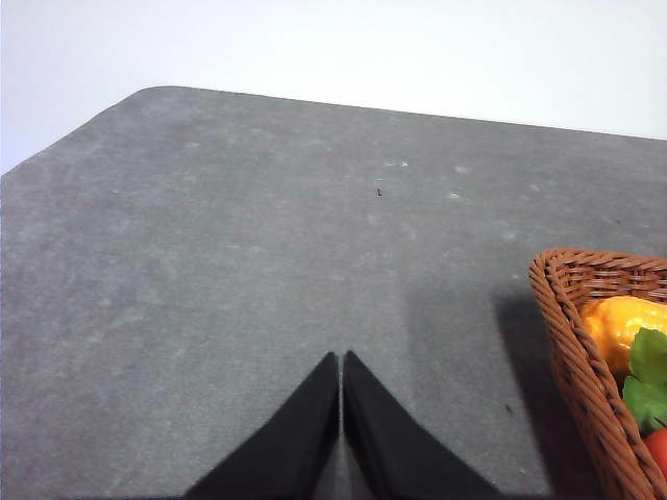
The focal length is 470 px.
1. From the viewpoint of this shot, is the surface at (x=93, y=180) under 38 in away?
Yes
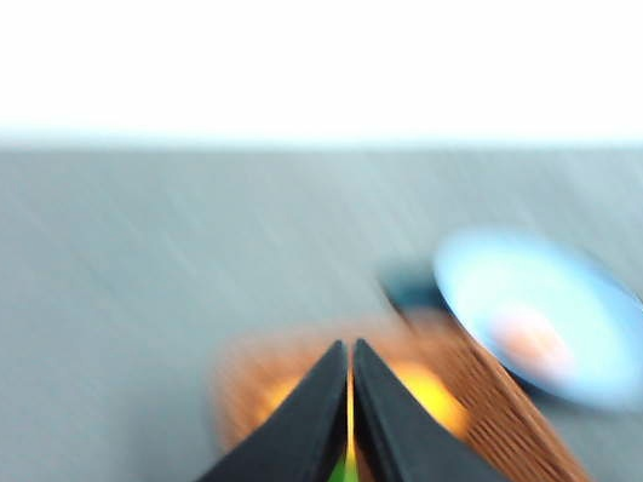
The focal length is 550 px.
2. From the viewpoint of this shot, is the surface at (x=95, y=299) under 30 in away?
Yes
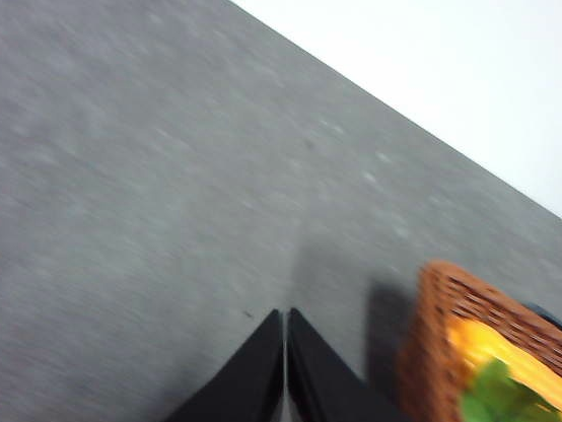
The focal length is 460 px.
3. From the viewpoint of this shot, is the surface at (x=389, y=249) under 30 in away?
Yes
